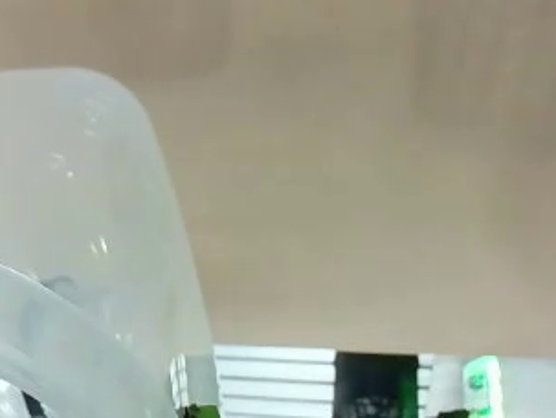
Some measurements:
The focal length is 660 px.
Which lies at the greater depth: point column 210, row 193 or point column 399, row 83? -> point column 210, row 193
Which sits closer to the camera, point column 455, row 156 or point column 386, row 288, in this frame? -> point column 455, row 156
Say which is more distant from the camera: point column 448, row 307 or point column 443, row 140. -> point column 448, row 307
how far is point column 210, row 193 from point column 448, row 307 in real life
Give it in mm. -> ~150 mm
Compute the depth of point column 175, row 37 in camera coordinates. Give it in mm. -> ~292 mm
